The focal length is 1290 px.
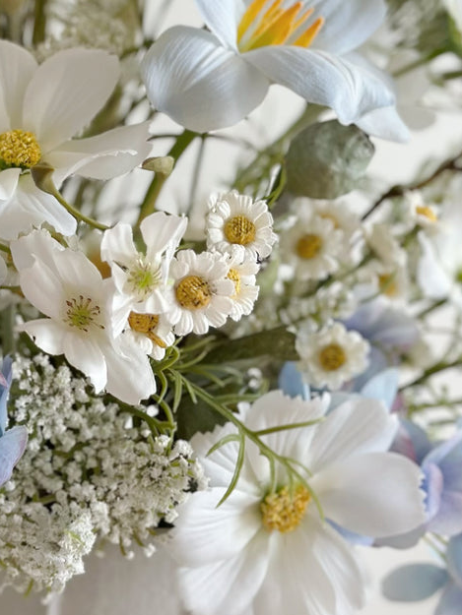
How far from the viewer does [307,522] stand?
1.75 ft

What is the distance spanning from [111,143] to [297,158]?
0.27 feet

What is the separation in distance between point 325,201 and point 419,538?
0.15 m

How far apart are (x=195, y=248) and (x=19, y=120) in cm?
10

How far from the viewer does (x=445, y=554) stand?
0.60m

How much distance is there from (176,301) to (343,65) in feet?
0.44

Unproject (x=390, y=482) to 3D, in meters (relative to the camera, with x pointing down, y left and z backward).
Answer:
(0.07, -0.06, -0.52)

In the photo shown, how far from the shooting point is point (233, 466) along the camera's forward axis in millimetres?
512

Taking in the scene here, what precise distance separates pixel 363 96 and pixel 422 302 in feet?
0.94

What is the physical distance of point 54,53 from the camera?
510mm

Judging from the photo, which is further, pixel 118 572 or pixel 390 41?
pixel 390 41

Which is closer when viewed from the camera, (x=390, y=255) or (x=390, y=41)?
(x=390, y=255)

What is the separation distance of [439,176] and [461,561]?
216 mm

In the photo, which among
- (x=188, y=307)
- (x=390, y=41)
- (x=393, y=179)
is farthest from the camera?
(x=393, y=179)

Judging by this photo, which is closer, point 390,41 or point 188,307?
point 188,307

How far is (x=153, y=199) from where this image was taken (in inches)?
21.6

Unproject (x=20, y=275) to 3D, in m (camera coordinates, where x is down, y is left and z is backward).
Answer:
(-0.01, 0.07, -0.45)

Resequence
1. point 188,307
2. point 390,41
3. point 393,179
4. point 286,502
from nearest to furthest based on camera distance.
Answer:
point 188,307 < point 286,502 < point 390,41 < point 393,179

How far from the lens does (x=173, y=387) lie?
56cm

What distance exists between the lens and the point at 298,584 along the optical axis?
530 millimetres

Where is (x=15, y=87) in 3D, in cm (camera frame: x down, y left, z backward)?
(-8, 8, -49)

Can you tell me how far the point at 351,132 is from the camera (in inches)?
20.2

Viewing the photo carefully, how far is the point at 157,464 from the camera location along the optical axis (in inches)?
19.4
